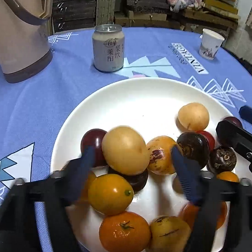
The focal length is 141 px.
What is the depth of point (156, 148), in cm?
13.2
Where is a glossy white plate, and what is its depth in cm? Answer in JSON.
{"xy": [132, 100], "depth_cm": 21.0}
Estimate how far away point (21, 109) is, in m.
0.204
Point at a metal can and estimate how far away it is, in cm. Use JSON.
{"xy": [108, 47], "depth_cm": 23.9}
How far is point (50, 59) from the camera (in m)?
0.311
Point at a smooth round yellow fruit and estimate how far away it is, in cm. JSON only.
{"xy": [125, 150], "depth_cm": 10.9}
